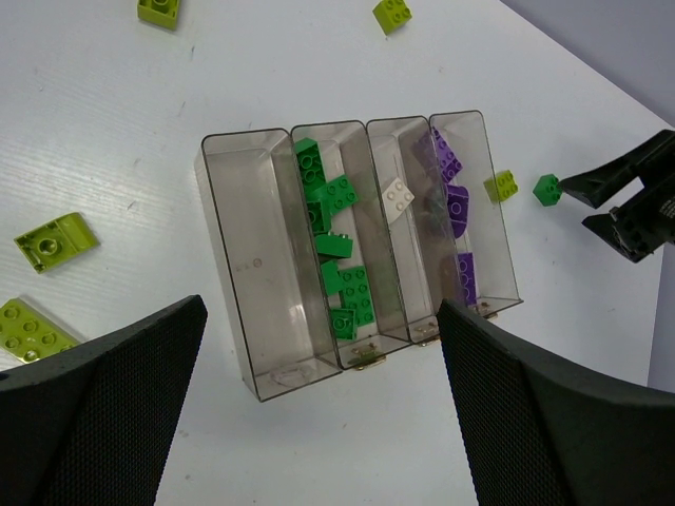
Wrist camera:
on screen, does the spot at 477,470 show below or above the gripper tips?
The spot at 477,470 appears below the gripper tips in the photo.

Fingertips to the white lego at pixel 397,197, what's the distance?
Around 326 millimeters, I'd say.

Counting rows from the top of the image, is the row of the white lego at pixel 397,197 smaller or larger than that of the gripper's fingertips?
The row number is smaller for the white lego at pixel 397,197.

